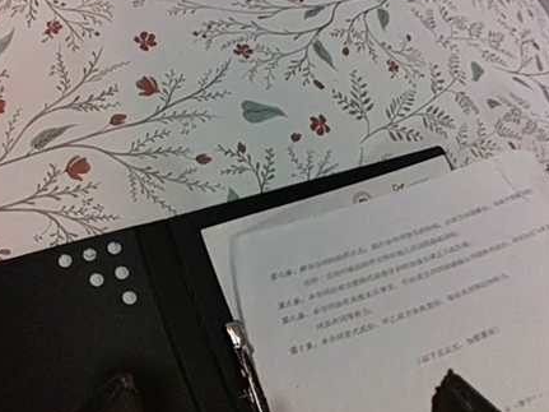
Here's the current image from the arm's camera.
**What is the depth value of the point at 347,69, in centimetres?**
Roughly 34.3 centimetres from the viewpoint.

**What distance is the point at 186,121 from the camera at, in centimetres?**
That's 28.0 centimetres.

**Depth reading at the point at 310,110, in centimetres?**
31.6 centimetres or so.

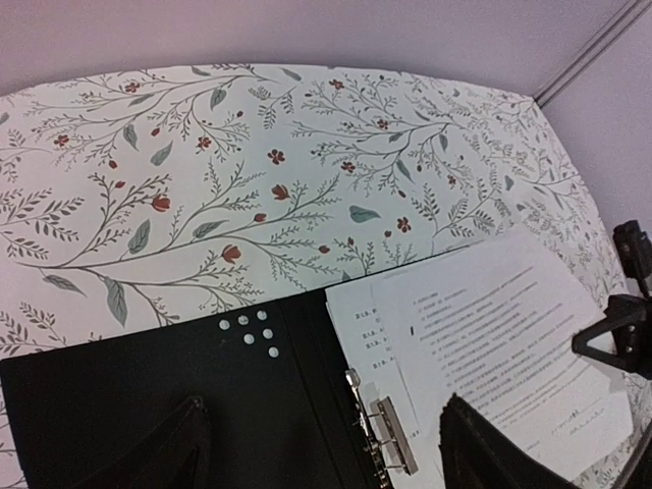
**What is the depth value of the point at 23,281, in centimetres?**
Roughly 20.1 centimetres from the viewpoint.

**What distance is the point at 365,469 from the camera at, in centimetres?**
That's 23.2 centimetres.

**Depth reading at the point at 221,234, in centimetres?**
27.6 centimetres or so.

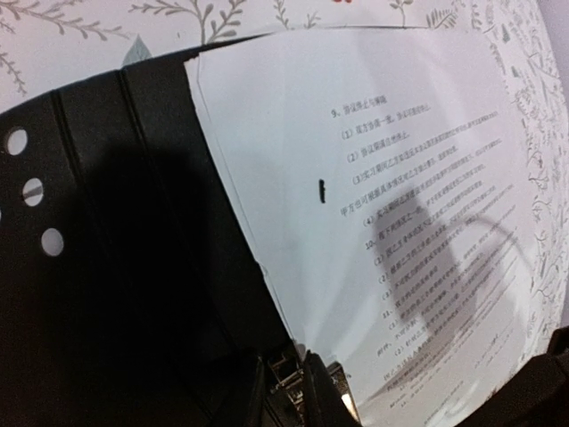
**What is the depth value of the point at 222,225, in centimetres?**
Roughly 8.8 centimetres from the viewpoint.

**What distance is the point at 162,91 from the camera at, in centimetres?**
That's 7.8 centimetres.

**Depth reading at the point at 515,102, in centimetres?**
19.7 centimetres or so.

